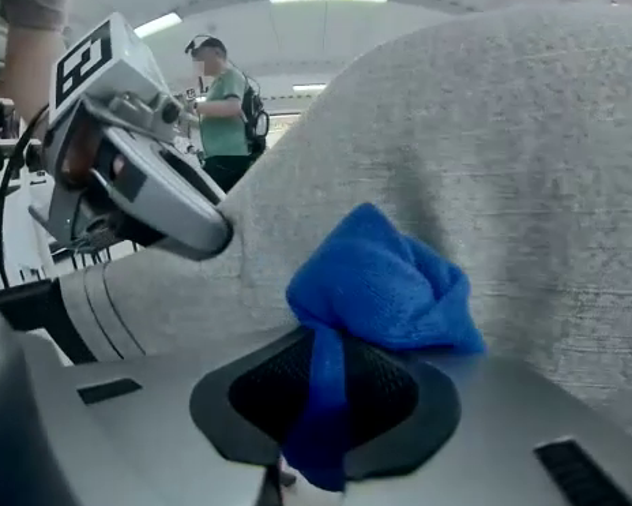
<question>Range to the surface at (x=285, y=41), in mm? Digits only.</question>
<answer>2226</answer>
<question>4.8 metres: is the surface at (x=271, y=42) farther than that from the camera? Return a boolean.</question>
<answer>false</answer>
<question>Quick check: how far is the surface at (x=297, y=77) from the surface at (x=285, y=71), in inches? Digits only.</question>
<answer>11.4</answer>
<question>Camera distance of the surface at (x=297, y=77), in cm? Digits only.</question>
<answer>319.1</answer>
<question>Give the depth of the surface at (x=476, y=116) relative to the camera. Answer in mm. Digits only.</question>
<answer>69</answer>
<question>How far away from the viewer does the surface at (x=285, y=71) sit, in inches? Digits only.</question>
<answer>118.5</answer>
